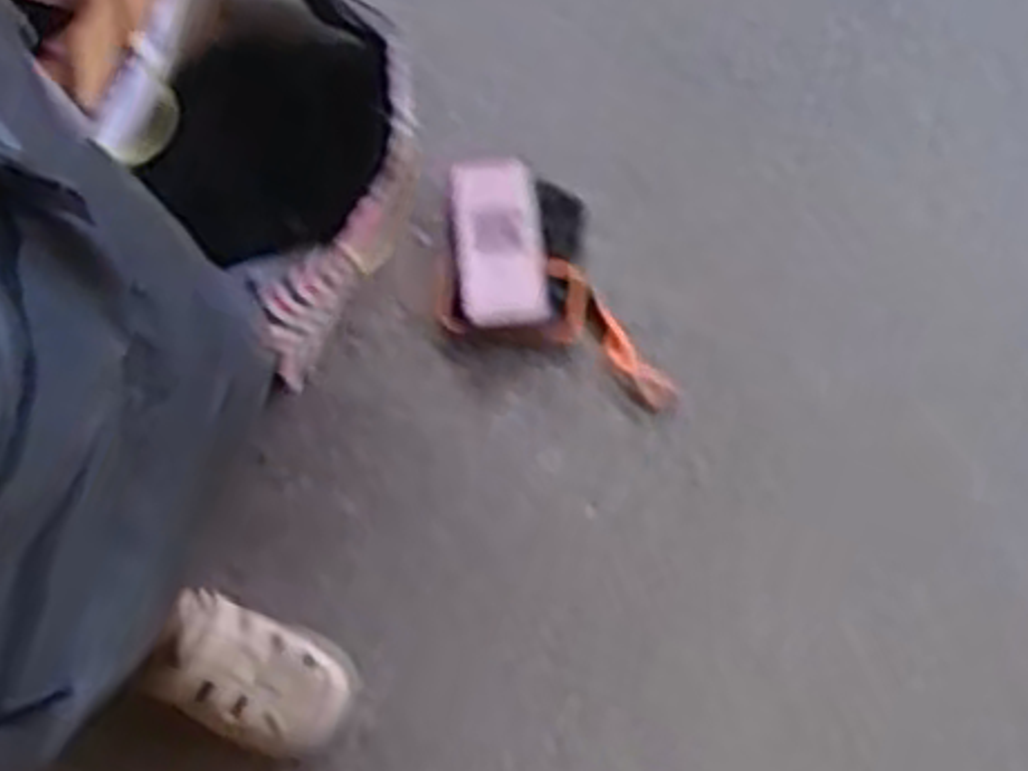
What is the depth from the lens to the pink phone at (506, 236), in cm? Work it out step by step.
Edges: (492, 160), (504, 333)
Real span across the line of sight ~ 15.7 cm
Apparent span = sqrt((504 - 492)**2 + (333 - 160)**2) = 173 px
Focal length ~ 1450 px
Depth = focal length * real span / apparent span = 1450 * 15.7 / 173 = 131.6 cm
